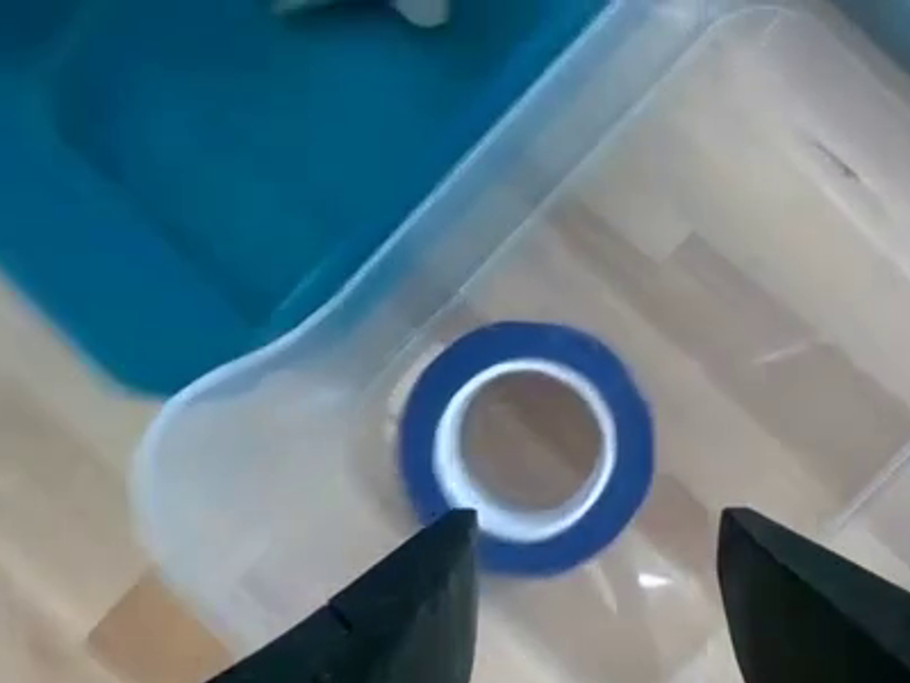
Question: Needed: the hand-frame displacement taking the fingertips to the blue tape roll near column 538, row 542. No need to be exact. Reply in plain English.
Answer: 1 centimetre to the left, 4 centimetres down and 6 centimetres forward from the fingertips.

